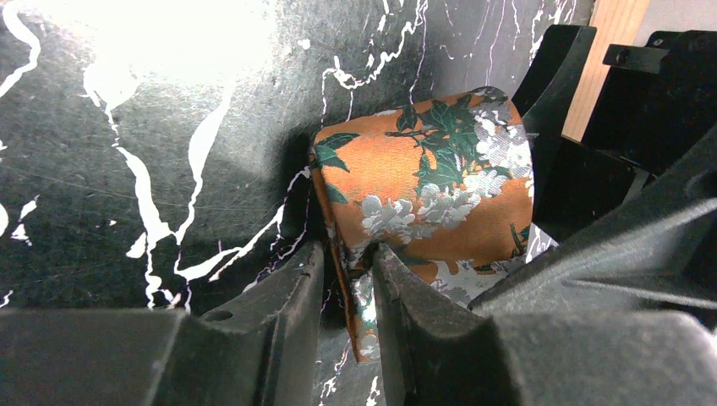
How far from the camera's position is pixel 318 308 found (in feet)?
0.413

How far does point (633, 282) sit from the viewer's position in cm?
11.9

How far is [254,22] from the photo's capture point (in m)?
0.109

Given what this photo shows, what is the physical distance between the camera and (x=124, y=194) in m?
0.099

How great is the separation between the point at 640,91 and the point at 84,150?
21.0 cm

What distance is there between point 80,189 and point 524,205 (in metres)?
0.137

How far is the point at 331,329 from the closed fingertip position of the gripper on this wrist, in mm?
53

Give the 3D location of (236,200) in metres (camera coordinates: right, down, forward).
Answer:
(-0.039, -0.002, 0.123)

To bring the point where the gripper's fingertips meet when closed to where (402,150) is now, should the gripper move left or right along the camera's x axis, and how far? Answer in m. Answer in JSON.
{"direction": "right", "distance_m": 0.020}

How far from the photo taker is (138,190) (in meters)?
0.101

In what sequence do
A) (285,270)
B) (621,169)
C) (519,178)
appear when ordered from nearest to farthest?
(285,270)
(519,178)
(621,169)

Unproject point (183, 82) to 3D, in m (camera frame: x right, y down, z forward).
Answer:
(-0.047, -0.034, 0.101)

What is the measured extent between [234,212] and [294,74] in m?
0.051

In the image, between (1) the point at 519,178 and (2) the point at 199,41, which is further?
(1) the point at 519,178

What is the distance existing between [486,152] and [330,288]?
91 mm

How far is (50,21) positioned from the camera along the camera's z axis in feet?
0.259

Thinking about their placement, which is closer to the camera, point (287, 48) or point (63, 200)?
point (63, 200)

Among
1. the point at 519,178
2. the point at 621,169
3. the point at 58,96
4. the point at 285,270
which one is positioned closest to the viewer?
the point at 58,96

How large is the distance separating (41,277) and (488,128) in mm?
139

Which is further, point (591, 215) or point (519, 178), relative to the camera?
point (591, 215)

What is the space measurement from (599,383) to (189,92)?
10.9 cm

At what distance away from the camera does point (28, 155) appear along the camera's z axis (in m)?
0.083

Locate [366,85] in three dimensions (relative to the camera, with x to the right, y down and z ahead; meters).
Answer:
(0.006, -0.049, 0.147)

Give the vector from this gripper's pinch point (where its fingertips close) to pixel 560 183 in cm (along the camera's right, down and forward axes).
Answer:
(10.8, -3.0, 3.4)

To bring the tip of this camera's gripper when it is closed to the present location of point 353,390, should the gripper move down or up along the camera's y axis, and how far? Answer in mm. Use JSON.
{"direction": "down", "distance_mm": 89}

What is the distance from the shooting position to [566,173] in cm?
18.0

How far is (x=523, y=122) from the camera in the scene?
6.48 inches
